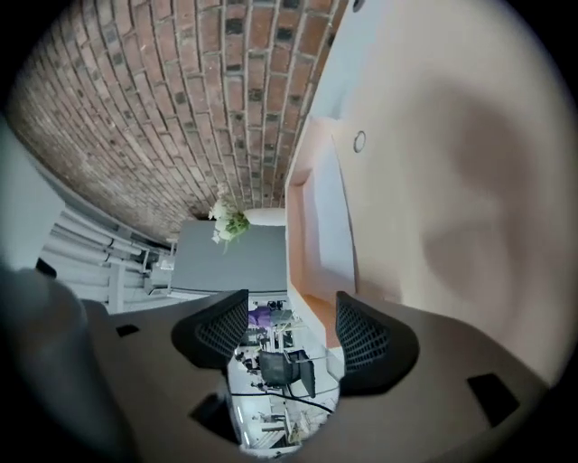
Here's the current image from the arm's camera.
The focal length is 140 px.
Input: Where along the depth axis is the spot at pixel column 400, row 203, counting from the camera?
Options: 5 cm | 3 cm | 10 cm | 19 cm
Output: 10 cm
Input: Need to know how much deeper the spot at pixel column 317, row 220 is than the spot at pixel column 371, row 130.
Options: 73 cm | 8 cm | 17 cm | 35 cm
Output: 17 cm
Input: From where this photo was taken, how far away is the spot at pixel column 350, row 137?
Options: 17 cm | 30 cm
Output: 17 cm
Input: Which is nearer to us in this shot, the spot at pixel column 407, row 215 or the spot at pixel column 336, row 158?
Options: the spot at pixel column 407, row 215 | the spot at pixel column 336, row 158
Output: the spot at pixel column 407, row 215
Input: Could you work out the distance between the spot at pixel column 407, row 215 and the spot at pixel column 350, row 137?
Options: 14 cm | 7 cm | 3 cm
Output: 14 cm
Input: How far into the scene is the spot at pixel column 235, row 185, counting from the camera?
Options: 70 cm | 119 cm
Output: 70 cm
